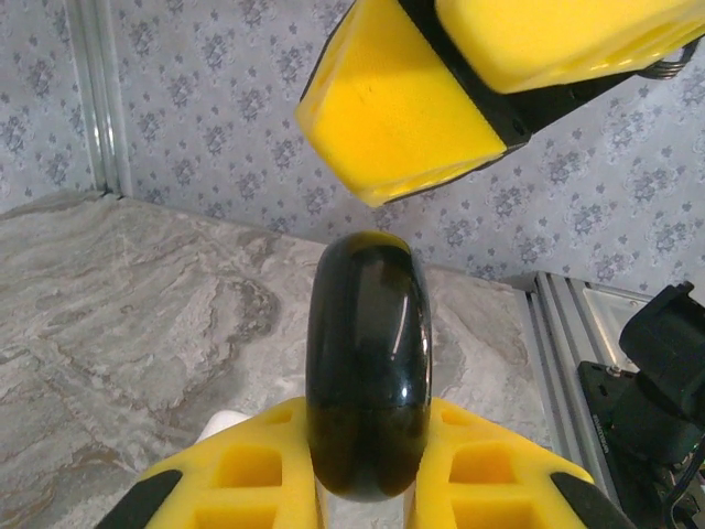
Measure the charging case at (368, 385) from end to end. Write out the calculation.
Physical size ≈ 4.5 cm
Edge pixels: (368, 231), (368, 499)
Apparent size = 499 − 231 = 268 px
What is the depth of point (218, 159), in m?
0.700
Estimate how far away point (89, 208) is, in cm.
62.7
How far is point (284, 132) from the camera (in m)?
0.654
